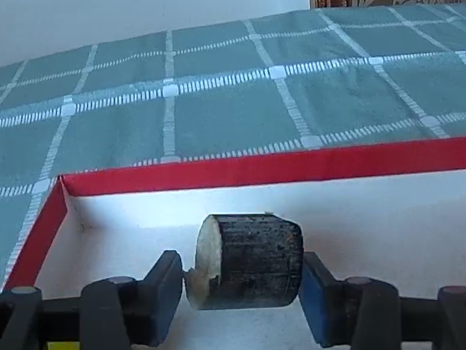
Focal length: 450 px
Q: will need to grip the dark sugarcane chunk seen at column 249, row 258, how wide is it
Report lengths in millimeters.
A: 35
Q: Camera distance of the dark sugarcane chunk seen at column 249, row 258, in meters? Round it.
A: 0.13
